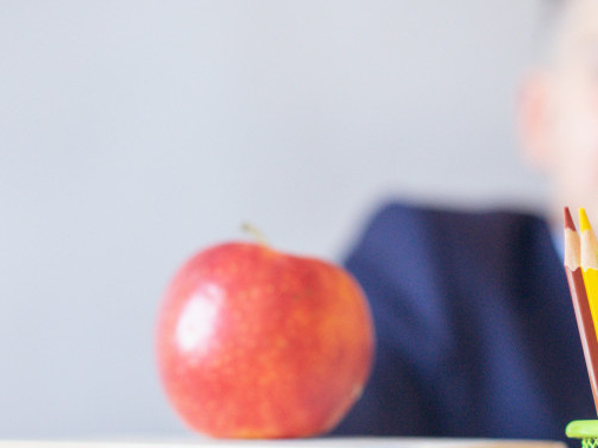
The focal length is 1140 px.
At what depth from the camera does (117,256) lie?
131cm

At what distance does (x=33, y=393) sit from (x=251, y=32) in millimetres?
486

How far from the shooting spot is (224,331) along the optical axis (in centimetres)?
49

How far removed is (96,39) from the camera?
4.42 feet

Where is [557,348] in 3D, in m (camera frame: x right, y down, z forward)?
(0.26, 0.12, 1.10)

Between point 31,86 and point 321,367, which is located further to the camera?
point 31,86

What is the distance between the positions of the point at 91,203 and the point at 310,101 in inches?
11.2

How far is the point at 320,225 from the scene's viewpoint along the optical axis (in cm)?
136

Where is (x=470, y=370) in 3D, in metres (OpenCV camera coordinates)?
(0.17, 0.14, 1.09)

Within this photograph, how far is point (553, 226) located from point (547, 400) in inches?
10.6

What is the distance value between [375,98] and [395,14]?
0.11 m

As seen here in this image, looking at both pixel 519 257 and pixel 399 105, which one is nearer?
pixel 519 257

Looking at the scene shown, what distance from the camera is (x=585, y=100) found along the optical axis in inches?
47.4

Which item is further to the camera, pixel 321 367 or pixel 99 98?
pixel 99 98

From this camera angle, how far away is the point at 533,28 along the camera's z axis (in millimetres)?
1410

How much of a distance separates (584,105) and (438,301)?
28 cm

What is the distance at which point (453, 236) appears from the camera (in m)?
1.16

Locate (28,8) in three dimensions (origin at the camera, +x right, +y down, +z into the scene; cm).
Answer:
(-30, -24, 134)

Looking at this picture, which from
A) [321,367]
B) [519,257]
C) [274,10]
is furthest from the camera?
[274,10]

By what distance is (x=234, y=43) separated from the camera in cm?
137

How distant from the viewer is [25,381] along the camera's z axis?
128 centimetres

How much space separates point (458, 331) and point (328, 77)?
0.42 m

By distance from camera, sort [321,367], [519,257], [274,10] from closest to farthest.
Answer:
[321,367] → [519,257] → [274,10]
